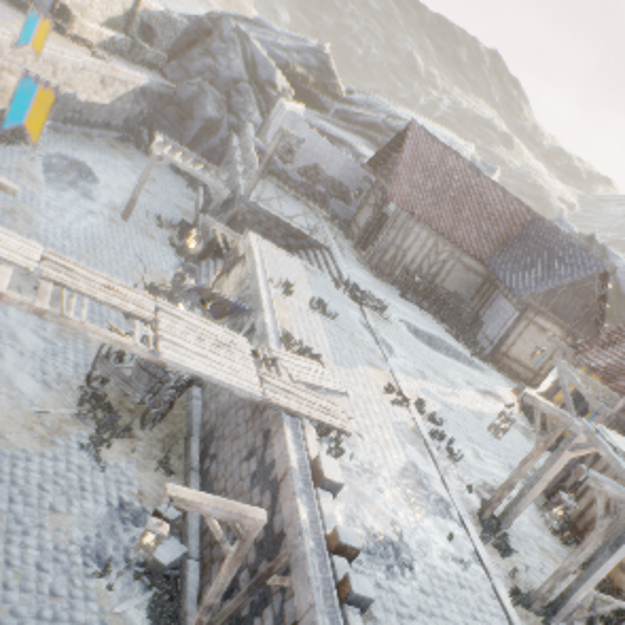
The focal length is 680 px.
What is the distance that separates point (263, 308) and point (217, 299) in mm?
1175

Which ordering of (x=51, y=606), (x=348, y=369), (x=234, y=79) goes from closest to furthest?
(x=51, y=606) < (x=348, y=369) < (x=234, y=79)

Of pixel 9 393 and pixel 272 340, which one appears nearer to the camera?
pixel 9 393

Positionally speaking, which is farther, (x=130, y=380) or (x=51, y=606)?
(x=130, y=380)

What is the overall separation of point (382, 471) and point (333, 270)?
14477 mm

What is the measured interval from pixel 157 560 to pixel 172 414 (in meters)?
5.84

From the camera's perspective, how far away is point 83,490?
1349cm

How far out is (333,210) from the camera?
3543cm

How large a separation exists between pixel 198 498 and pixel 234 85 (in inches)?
1422

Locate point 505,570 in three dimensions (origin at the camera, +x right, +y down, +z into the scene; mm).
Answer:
(3859, 5167, 12586)

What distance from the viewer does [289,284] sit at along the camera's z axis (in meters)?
20.8

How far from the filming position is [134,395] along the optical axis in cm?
1555

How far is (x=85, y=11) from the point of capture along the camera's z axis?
3718 centimetres

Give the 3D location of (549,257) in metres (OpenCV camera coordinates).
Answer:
(10.38, -2.29, 29.25)

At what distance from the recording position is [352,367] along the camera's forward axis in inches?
710

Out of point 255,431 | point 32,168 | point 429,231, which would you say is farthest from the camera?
point 429,231

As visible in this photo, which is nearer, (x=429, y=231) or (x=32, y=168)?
(x=32, y=168)

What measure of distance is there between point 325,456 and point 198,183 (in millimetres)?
30282

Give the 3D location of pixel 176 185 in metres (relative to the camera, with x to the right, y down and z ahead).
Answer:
(-6.76, -6.21, 37.77)

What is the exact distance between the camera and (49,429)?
1465cm

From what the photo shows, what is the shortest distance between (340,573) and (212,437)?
7.17m

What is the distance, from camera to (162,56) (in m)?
43.8

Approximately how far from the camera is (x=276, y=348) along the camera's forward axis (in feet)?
50.7
